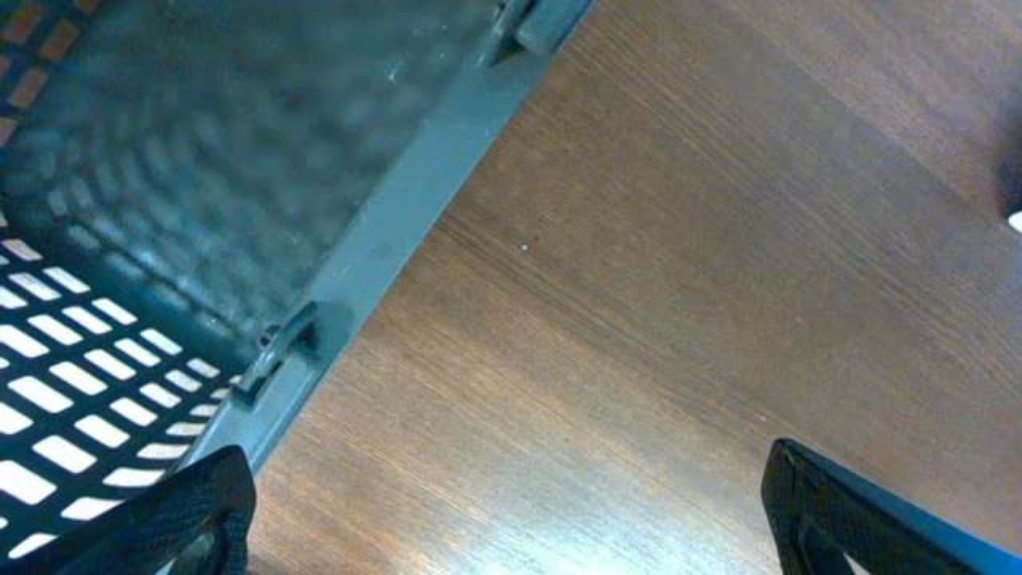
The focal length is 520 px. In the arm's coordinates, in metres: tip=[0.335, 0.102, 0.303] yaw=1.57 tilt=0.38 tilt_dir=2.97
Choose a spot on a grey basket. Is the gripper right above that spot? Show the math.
Grey basket: at (246, 141)
Where the gripper would land: (484, 299)
Error right in the picture ≈ -0.165 m
Error up in the picture ≈ 0.112 m
Picture right, in the arm's axes = (cos(yaw), sin(yaw)) = (cos(1.57), sin(1.57)) = (0.001, 1.000)
Picture up, in the arm's axes = (-sin(yaw), cos(yaw)) = (-1.000, 0.001)
Move = error right * picture right + error up * picture up = -0.165 * (0.001, 1.000) + 0.112 * (-1.000, 0.001) = (-0.112, -0.165) m
New position = tip + move = (0.335, 0.102) + (-0.112, -0.165) = (0.223, -0.063) m
Length of the move = sqrt((-0.112)^2 + (-0.165)^2) = 0.199 m
Lined up (within 0.02 m)? 0.199 >= 0.02, so no
